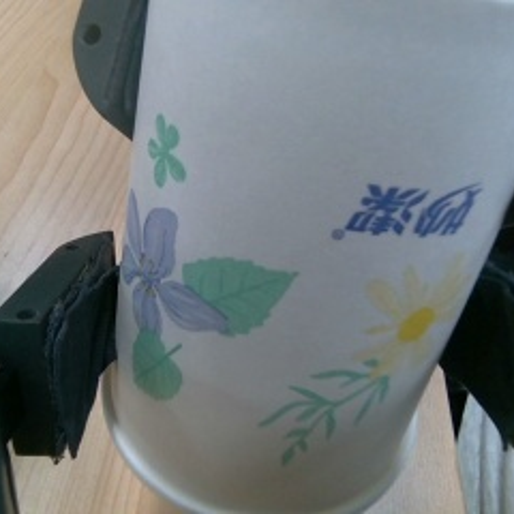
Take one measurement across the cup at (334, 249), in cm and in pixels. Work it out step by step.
Physical size ≈ 5.3 cm
Edges: (127, 227), (480, 266)
Apparent size = √((480 - 127)² + (266 - 227)²) = 355 px
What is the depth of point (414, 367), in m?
0.074
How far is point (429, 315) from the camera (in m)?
0.068
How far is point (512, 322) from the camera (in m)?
0.077
